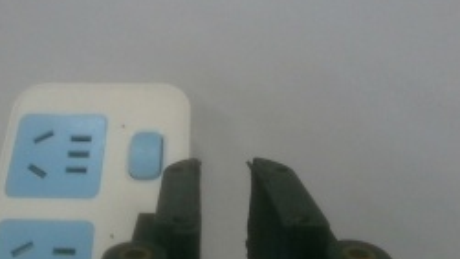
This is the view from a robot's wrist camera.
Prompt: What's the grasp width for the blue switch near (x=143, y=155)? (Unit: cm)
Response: 1.2cm

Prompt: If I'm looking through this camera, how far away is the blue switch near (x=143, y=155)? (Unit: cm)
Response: 13.8cm

